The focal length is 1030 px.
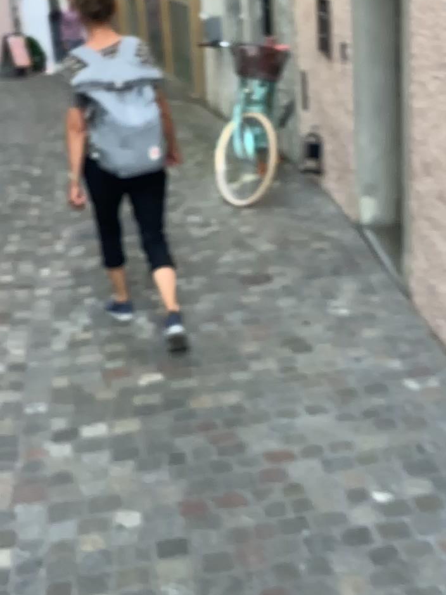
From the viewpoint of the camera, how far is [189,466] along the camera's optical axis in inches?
130

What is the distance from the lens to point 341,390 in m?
3.75

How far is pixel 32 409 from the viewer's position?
3.82m

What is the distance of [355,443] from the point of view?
3.33 meters

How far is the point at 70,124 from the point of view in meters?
4.14

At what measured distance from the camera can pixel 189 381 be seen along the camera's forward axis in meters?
3.98

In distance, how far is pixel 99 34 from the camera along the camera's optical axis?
412cm

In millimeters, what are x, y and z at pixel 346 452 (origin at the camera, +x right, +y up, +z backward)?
(385, -482, -3280)

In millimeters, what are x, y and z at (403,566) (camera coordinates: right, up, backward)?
(453, -674, -2667)

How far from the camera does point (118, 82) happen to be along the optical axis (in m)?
4.15

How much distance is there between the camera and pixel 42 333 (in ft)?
15.1
